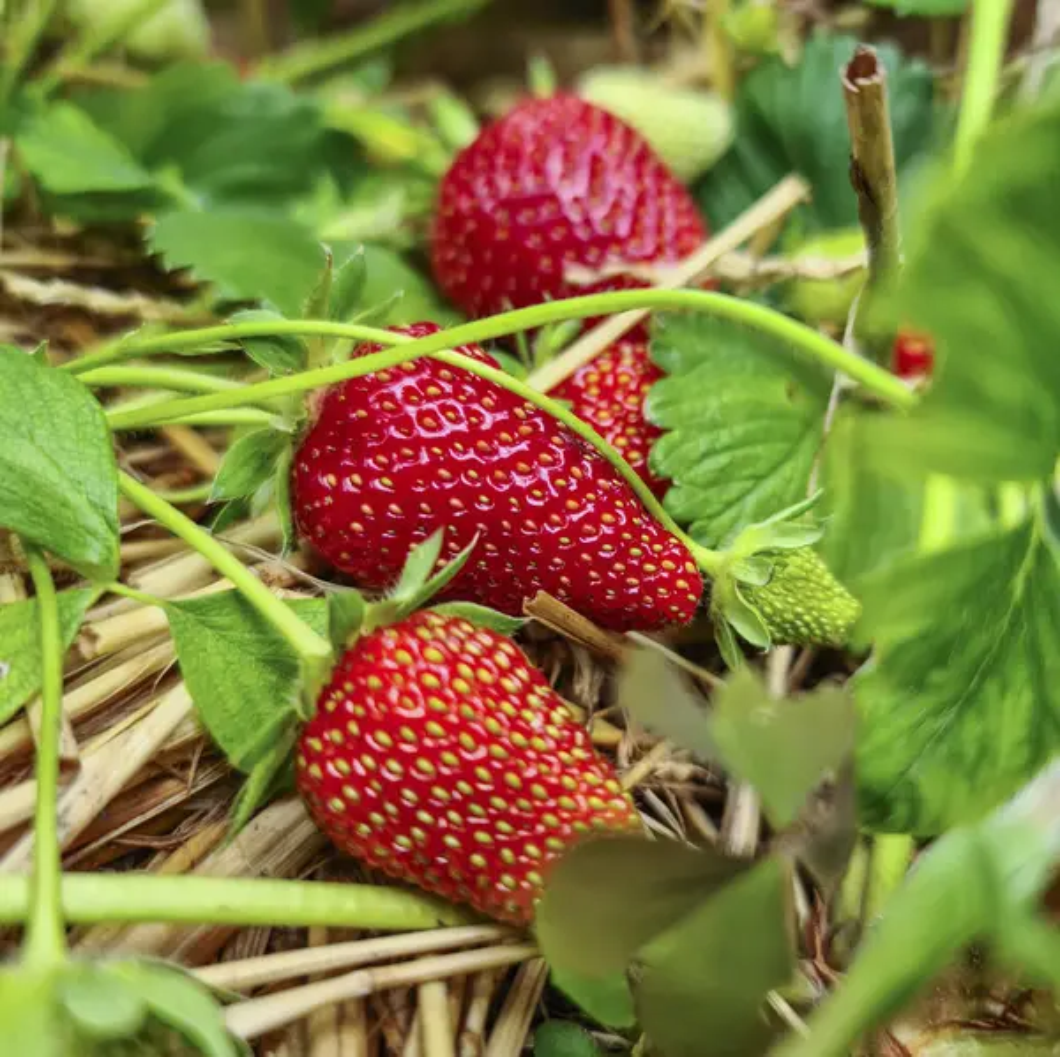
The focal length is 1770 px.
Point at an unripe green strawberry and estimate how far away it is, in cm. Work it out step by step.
Pixel: (665, 115)
Edge pixels: (587, 73), (725, 151)
Apparent size = √((725 - 587)² + (151 - 73)²) = 159 px
Real size ≈ 2.5 cm
Depth = focal length × real size / apparent size = 1770 × 2.5 / 159 = 27.8 cm
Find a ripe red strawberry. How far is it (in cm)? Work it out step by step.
Pixel: (483, 494)
Edge pixels: (310, 430), (702, 589)
Apparent size = √((702 - 310)² + (589 - 430)²) = 423 px
Real size ≈ 4.8 cm
Depth = focal length × real size / apparent size = 1770 × 4.8 / 423 = 20.1 cm
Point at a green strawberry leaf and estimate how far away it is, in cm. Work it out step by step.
Pixel: (811, 131)
Edge pixels: (696, 195), (926, 68)
Apparent size = √((926 - 696)² + (195 - 68)²) = 263 px
Real size ≈ 4.1 cm
Depth = focal length × real size / apparent size = 1770 × 4.1 / 263 = 27.6 cm
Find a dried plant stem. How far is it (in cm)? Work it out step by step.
Pixel: (348, 957)
Edge pixels: (200, 978), (511, 932)
Apparent size = √((511 - 200)² + (978 - 932)²) = 314 px
Real size ≈ 3.3 cm
Depth = focal length × real size / apparent size = 1770 × 3.3 / 314 = 18.6 cm
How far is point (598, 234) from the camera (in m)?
0.244
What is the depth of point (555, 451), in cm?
20.1
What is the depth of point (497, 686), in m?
0.185
